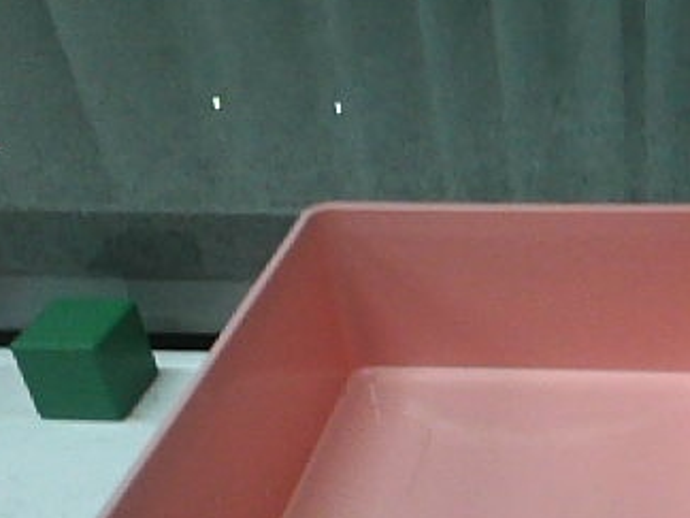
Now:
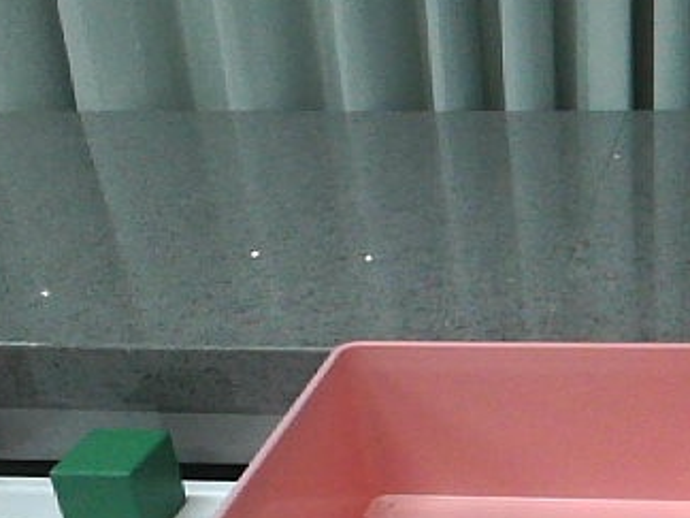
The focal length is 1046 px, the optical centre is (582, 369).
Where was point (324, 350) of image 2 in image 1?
[293, 213]
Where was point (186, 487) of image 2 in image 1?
[157, 358]
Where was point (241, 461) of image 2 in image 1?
[212, 331]
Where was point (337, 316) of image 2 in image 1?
[306, 174]
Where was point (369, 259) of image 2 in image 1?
[340, 108]
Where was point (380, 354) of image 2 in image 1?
[352, 219]
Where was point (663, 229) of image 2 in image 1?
[655, 74]
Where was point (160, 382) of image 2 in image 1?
[122, 248]
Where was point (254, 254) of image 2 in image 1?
[216, 103]
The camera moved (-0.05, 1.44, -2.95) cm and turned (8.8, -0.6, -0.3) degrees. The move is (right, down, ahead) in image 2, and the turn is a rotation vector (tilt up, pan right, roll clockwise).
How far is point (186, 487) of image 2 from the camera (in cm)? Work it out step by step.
In image 1: (157, 358)
Lens distortion: small
With the camera's turn undone = (157, 358) rotated by (-8.8, 0.6, 0.3) degrees = (165, 517)
Shift in y = 517 - 487 = 30 px
Pixels from centre = 517 - 369 = 148 px
Depth = (focal length * move down - pixels from centre * move ahead) / shift = (1046 * 1.44 - 148 * (-2.95)) / 30 = (1506.24 - (-436.6)) / 30 = 1942.84 / 30 = 64.8 cm
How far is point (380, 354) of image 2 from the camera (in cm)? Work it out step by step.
In image 1: (352, 219)
Lens distortion: small
With the camera's turn undone = (352, 219) rotated by (-8.8, 0.6, 0.3) degrees = (366, 380)
Shift in y = 380 - 354 = 26 px
Pixels from centre = 380 - 369 = 11 px
Depth = (focal length * move down - pixels from centre * move ahead) / shift = (1046 * 1.44 - 11 * (-2.95)) / 26 = (1506.24 - (-32.45)) / 26 = 1538.69 / 26 = 59.2 cm
